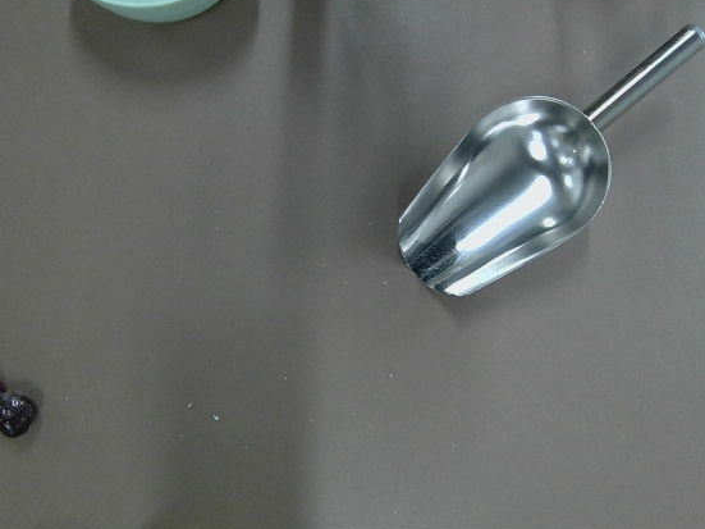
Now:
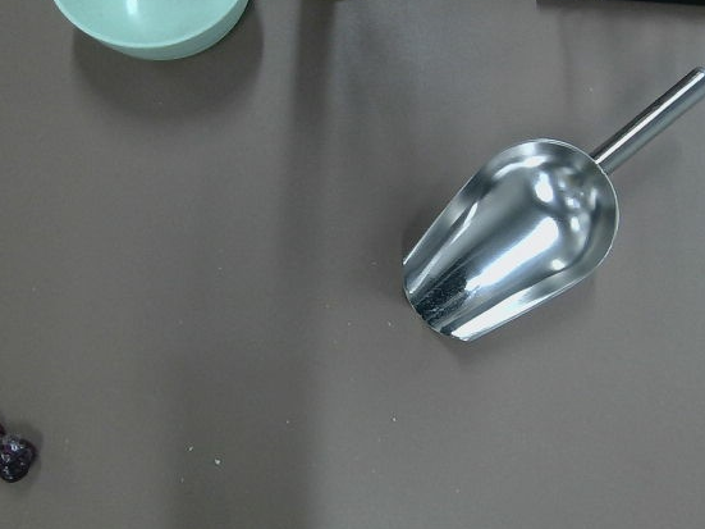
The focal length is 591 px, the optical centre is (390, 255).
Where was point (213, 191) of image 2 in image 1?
[209, 153]
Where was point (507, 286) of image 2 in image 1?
[500, 244]
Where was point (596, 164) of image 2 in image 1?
[590, 121]
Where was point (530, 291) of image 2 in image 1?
[522, 248]
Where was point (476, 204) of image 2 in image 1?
[469, 163]
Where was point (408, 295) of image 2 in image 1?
[404, 254]
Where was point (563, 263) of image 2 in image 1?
[555, 220]
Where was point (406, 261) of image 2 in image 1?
[401, 221]
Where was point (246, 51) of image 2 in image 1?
[241, 15]
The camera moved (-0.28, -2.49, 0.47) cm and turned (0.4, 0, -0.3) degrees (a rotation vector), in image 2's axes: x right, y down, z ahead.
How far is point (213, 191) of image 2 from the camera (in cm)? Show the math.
Match in image 1: (209, 153)
Lens distortion: small
Without the rotation = (209, 153) rotated by (-0.4, 0, 0.3) degrees = (210, 156)
Parallax in y = 156 - 191 = -35 px
Pixels from centre = 156 - 255 = -99 px
Depth = (focal length * move down - pixels from centre * move ahead) / parallax = (591 * (-2.49) - (-99) * 0.47) / (-35) = (-1471.59 - (-46.53)) / (-35) = -1425.06 / (-35) = 40.7 cm
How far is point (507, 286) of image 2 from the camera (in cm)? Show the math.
Match in image 1: (500, 244)
Lens distortion: small
Without the rotation = (500, 244) rotated by (-0.4, 0, 0.3) degrees = (500, 249)
Parallax in y = 249 - 286 = -37 px
Pixels from centre = 249 - 255 = -6 px
Depth = (focal length * move down - pixels from centre * move ahead) / parallax = (591 * (-2.49) - (-6) * 0.47) / (-37) = (-1471.59 - (-2.82)) / (-37) = -1468.77 / (-37) = 39.7 cm
